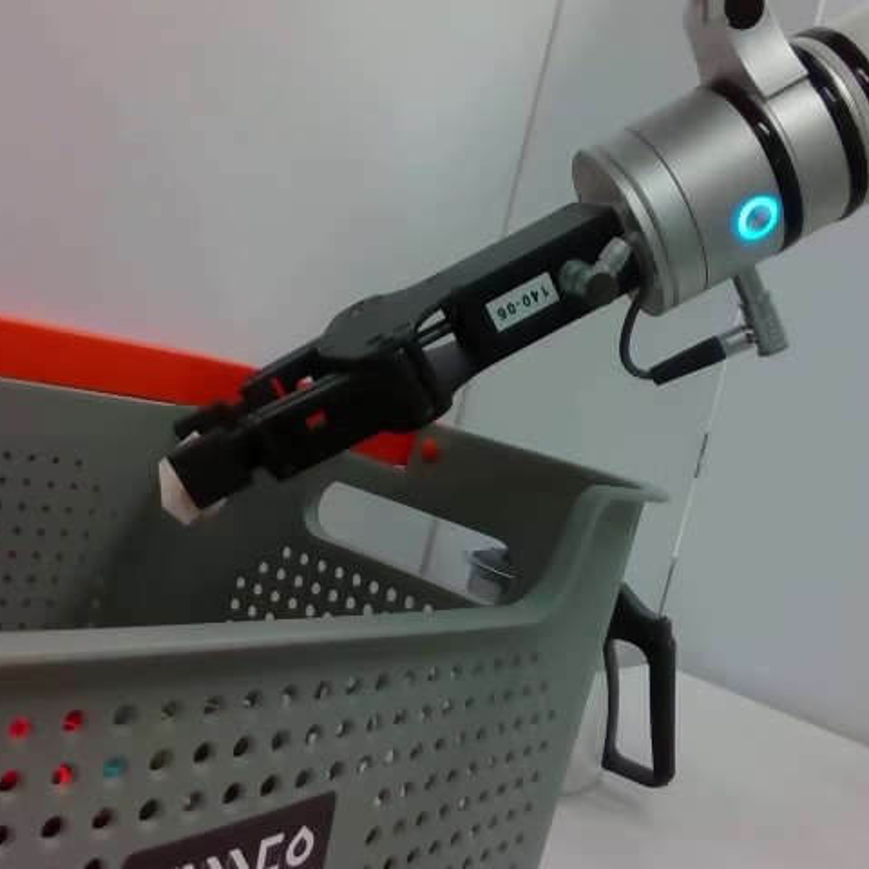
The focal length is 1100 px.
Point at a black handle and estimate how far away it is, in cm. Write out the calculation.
Location: (636, 625)
Opposite edges: (639, 601), (639, 783)
Span in the image = 783 - 601 = 182 px
Real span ≈ 10.0 cm
Depth = focal length × real span / span in the image = 1100 × 10.0 / 182 = 60.4 cm
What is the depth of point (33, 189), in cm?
43.7
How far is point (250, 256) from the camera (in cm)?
52.4
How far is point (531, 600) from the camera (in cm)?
31.3
